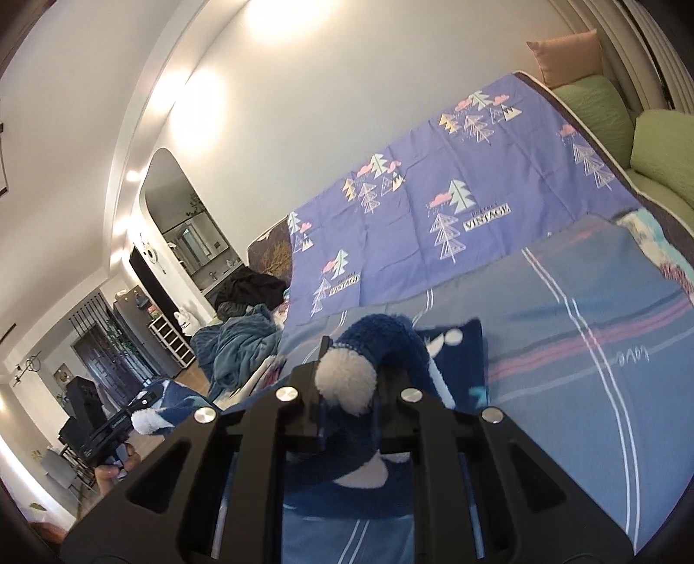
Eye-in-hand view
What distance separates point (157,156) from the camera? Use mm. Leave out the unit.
2009
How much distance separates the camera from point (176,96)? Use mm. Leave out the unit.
1453
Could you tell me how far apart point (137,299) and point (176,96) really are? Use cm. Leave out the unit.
358.1
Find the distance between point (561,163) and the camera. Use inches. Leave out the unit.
23.9
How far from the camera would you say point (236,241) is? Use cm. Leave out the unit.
197.9
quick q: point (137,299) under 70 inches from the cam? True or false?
false
